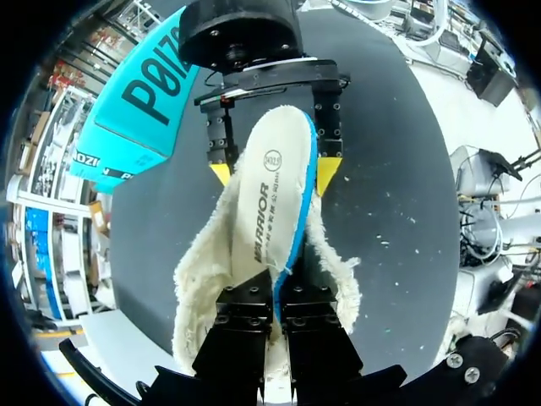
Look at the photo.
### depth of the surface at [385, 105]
0.159m

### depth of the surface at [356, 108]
0.168m

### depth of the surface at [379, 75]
0.164m

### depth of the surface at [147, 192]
0.241m

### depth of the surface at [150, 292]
0.216m

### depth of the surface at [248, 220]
0.105m

